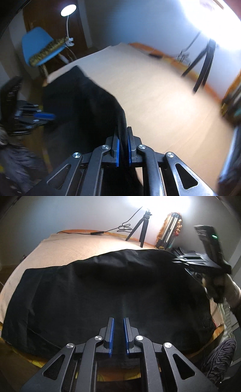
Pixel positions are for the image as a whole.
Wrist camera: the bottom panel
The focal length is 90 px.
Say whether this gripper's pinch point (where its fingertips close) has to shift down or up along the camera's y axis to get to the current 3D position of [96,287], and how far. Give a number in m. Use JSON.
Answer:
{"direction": "up", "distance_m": 0.049}

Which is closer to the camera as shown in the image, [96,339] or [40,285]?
[96,339]

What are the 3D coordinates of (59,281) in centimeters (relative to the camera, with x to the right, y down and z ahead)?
(-11.2, -2.8, 14.6)

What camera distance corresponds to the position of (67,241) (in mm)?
294

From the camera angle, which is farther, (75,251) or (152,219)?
(152,219)

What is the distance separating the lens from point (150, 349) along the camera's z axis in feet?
0.20

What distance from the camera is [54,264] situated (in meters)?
0.20

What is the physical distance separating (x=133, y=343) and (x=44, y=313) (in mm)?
145

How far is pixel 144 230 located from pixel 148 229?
0.438 ft

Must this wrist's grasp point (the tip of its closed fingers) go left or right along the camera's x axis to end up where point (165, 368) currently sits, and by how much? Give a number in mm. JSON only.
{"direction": "right", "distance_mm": 35}

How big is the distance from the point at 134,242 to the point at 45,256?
1.392ft

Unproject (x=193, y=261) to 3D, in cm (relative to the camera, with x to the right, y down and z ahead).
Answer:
(15.9, -7.4, 13.8)

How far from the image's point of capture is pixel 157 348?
2.58 inches

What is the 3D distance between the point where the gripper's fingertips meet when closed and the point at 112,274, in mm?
80

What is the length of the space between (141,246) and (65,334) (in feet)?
1.54

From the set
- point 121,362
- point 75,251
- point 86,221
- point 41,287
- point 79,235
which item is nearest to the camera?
point 121,362

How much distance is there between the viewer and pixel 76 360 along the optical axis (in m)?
0.06

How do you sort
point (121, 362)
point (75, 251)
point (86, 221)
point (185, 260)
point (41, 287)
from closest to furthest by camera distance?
point (121, 362) < point (41, 287) < point (185, 260) < point (75, 251) < point (86, 221)

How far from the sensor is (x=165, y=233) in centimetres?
41.2

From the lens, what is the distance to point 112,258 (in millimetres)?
167

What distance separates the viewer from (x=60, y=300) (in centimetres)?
13.5

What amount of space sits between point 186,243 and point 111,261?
695mm

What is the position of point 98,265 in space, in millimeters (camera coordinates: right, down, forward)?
(-36, -56, 158)

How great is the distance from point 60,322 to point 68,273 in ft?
0.29

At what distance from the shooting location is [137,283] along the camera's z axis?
6.69 inches

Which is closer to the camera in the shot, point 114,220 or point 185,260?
point 185,260

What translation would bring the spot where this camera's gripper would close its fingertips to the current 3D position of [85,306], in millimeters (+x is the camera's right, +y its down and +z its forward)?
(-50, -20, 2)
